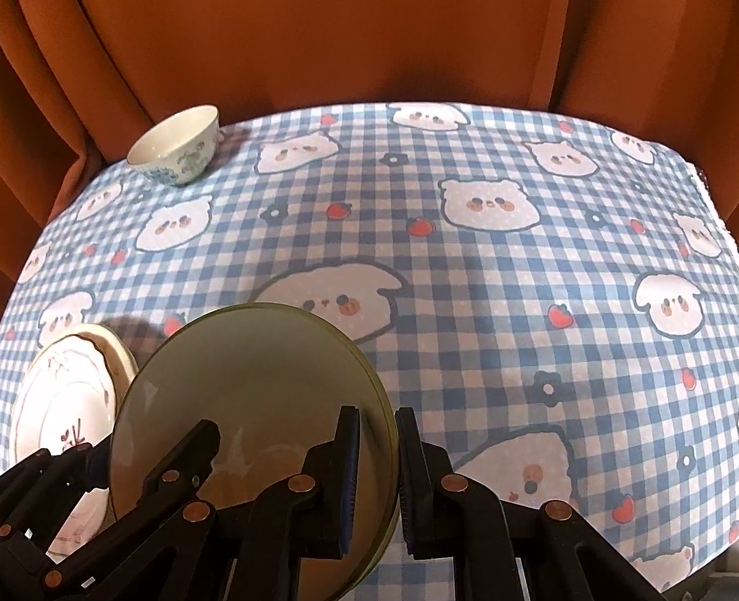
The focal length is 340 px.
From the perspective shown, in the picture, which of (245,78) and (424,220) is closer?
(424,220)

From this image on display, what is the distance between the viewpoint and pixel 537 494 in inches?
6.86

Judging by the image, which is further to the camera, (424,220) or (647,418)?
(424,220)

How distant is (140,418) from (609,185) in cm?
50.1

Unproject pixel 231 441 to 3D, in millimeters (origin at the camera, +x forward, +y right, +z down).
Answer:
(140, -66, 66)

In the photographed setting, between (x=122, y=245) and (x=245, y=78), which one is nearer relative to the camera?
(x=122, y=245)

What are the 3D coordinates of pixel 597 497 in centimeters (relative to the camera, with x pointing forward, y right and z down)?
(16.6, 16.0, 13.3)

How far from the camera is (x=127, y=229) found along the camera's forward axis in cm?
33.6

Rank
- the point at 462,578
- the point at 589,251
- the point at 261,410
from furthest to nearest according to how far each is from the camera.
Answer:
the point at 589,251
the point at 261,410
the point at 462,578

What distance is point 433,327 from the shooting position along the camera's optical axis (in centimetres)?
24.3

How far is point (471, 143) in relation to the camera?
1.218 feet

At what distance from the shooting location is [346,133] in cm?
39.2

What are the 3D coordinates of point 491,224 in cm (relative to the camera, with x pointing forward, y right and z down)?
(29.6, 11.3, -7.2)

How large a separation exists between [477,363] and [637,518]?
18.3 cm

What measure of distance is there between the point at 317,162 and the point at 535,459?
0.355 metres

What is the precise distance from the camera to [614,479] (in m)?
0.170

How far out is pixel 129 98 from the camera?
346 millimetres

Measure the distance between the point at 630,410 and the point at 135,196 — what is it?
0.605 m

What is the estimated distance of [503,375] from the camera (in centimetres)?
22.0

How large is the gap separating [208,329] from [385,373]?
5.01 inches

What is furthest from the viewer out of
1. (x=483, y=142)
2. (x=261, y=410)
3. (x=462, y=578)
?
(x=483, y=142)

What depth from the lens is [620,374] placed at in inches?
8.31

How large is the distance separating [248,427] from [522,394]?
0.581 ft
